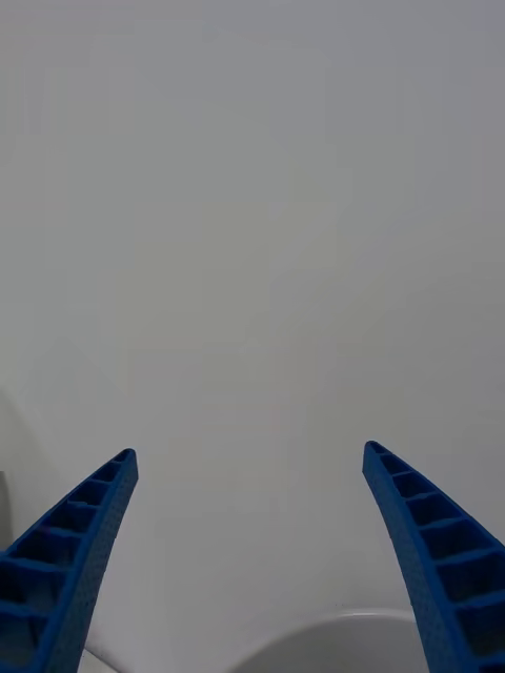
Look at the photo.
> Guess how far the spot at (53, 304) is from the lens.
~17.0 inches
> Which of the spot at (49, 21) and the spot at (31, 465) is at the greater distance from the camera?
the spot at (31, 465)
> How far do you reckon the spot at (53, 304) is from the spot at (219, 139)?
~10.0 inches
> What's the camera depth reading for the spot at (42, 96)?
~14.8 inches
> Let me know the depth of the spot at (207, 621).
~14.8 inches
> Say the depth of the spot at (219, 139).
~11.7 inches
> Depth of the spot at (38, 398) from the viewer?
~19.7 inches
